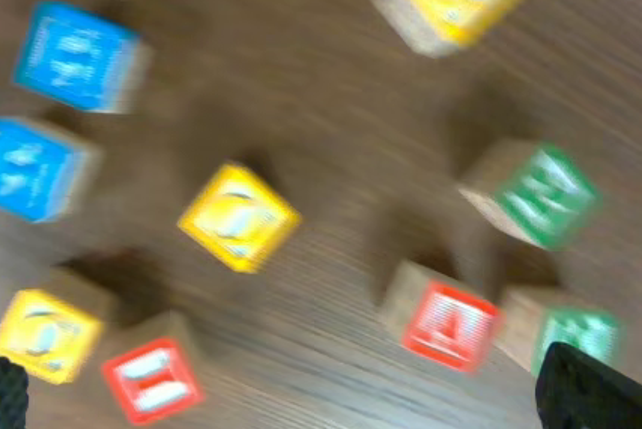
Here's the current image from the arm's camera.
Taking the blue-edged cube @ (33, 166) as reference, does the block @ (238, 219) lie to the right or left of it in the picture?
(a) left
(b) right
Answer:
b
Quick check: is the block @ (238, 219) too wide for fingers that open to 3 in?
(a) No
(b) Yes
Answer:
a
